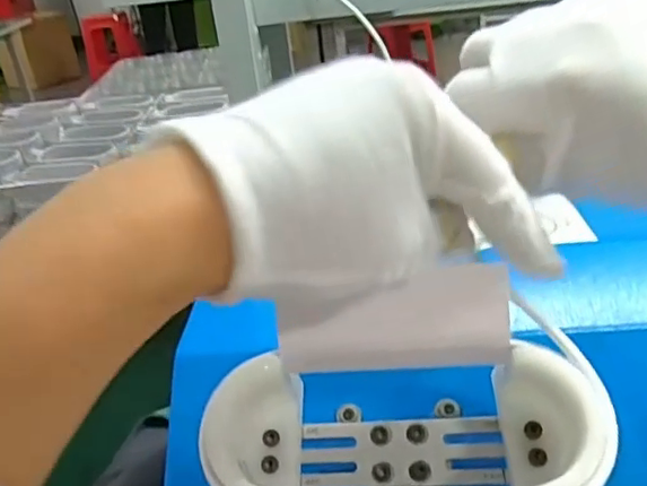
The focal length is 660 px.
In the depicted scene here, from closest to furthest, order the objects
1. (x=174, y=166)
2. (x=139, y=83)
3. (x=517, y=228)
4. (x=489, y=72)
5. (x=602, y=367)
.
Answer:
(x=174, y=166) < (x=517, y=228) < (x=489, y=72) < (x=602, y=367) < (x=139, y=83)

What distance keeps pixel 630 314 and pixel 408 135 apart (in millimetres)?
212

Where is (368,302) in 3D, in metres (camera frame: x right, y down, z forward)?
(0.016, 0.020, 0.226)

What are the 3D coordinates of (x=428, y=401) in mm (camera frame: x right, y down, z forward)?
(51, 76, 317)

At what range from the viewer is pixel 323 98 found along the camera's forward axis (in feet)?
0.578

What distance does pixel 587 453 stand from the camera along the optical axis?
8.27 inches

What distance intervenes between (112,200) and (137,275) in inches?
0.76

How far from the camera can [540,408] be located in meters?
0.256

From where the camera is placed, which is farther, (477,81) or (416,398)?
(416,398)

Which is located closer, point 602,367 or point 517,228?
point 517,228

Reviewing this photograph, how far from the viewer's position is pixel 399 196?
17.9cm

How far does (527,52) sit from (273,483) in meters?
0.188

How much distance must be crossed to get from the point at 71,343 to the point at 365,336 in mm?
106

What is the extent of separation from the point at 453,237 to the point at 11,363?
0.478 ft

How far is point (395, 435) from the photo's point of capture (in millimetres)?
275

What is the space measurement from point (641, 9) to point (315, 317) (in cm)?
16.2

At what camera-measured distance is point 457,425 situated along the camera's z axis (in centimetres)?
27.4

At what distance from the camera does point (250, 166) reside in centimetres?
16.3

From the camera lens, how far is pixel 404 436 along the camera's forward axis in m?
0.275

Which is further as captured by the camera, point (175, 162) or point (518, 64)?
point (518, 64)

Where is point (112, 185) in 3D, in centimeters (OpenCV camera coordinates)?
(-5.2, -1.4, 16.2)

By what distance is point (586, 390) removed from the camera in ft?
0.709

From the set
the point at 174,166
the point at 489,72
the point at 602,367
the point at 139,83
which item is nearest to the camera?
the point at 174,166
